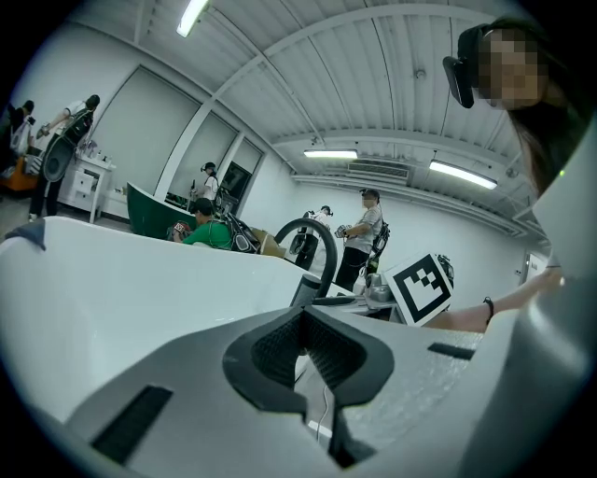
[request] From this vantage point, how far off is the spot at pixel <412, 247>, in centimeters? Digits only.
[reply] 268.8
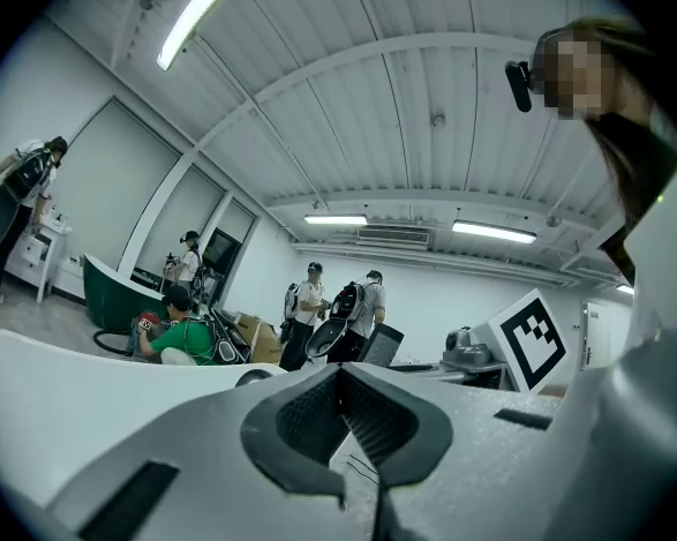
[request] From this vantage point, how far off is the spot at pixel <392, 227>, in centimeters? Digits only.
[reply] 301.8
